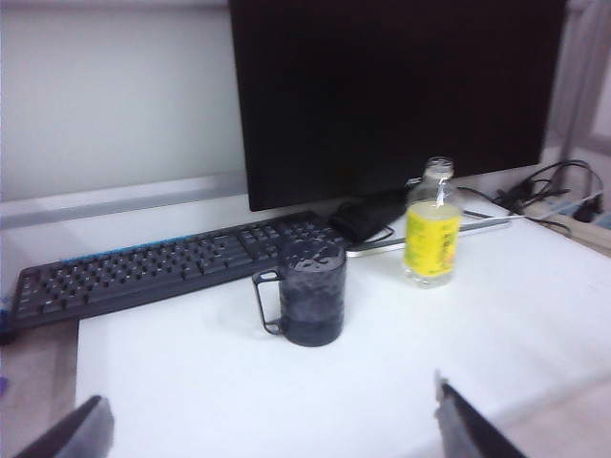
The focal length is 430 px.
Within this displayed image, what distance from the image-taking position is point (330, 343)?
48.3 cm

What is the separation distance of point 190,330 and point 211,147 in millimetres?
288

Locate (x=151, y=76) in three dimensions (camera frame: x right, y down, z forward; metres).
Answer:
(-0.218, -0.206, 0.586)

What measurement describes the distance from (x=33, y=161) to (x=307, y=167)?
362 millimetres

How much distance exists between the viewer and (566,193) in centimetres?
89.0

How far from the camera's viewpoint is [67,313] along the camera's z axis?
1.645 ft

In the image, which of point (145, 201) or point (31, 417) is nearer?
point (31, 417)

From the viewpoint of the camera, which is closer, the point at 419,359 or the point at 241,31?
the point at 419,359

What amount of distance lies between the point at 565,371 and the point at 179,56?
1.960ft

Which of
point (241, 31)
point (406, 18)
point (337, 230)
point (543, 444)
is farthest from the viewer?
point (337, 230)

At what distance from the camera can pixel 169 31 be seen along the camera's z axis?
572 mm

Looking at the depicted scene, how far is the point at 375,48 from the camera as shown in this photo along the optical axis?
0.577 meters

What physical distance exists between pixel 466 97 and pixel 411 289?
0.309 meters

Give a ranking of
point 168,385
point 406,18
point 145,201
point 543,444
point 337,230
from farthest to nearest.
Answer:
1. point 337,230
2. point 145,201
3. point 406,18
4. point 168,385
5. point 543,444

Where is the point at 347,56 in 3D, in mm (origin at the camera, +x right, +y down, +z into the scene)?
(44, -227, 568)

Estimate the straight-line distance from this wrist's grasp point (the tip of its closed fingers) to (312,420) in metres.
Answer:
0.322

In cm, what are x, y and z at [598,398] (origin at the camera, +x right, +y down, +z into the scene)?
(27.3, 16.1, 41.6)

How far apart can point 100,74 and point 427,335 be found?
20.45 inches

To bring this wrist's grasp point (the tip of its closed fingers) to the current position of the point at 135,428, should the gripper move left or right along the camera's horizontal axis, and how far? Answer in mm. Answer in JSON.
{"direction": "left", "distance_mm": 146}

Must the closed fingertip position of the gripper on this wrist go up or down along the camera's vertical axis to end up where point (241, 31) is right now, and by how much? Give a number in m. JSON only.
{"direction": "up", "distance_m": 0.271}

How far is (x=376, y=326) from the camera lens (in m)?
0.509

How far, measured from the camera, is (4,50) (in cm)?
51.1

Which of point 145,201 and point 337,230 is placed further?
point 337,230

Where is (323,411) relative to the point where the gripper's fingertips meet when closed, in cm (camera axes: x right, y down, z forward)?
(1.8, 12.8, 30.3)

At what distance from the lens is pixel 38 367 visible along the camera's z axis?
0.517m

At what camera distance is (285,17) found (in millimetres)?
521

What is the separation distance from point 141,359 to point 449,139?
53.2 centimetres
